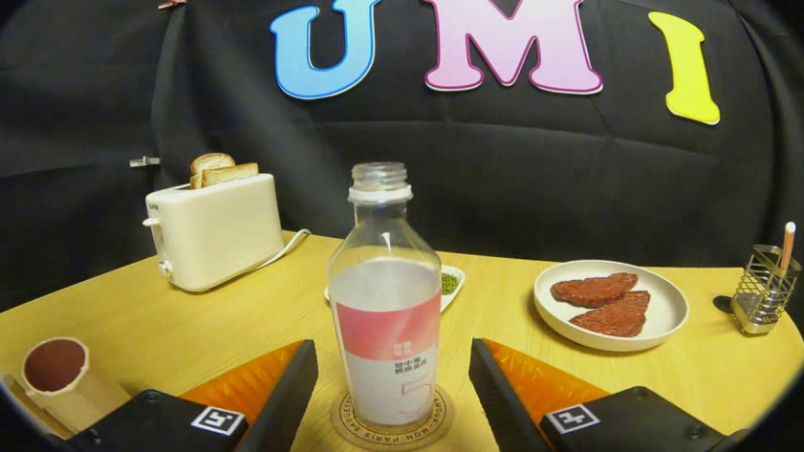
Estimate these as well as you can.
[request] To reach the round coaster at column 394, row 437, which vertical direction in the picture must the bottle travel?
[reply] down
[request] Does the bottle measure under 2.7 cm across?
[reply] no
